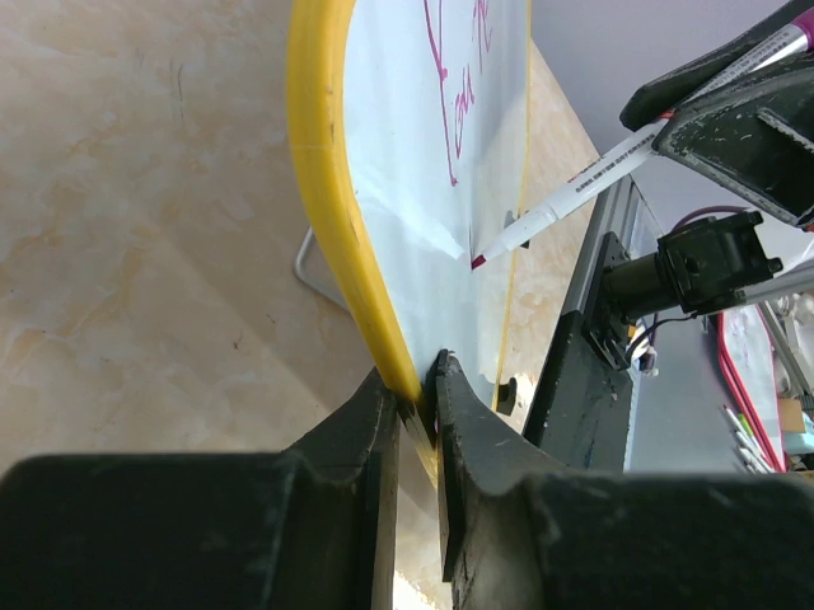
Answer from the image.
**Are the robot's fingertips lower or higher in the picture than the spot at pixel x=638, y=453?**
In the picture, the robot's fingertips appear higher than the spot at pixel x=638, y=453.

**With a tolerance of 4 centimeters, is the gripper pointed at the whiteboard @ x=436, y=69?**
No.

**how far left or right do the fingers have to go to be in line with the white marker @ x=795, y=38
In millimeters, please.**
About 124 millimeters right.

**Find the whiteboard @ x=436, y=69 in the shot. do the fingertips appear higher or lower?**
In the shot, the fingertips appear lower than the whiteboard @ x=436, y=69.

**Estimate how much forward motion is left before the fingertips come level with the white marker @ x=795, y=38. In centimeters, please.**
The white marker @ x=795, y=38: 9.2 centimeters.

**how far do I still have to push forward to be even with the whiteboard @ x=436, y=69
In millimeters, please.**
33 millimeters along the approach axis.

